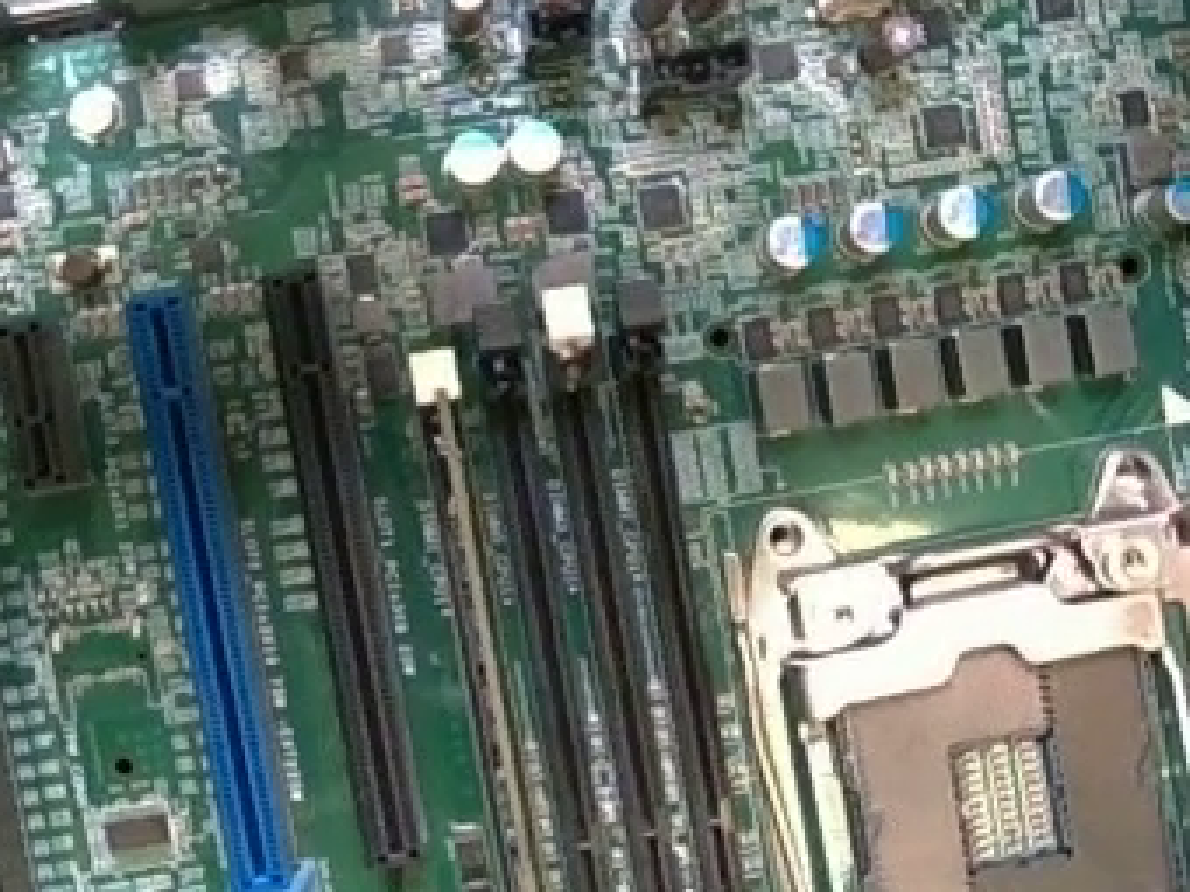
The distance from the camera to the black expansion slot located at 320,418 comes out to 21 centimetres.
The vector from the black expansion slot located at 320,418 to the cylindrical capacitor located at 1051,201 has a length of 12 centimetres.
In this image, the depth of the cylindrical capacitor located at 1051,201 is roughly 21 centimetres.
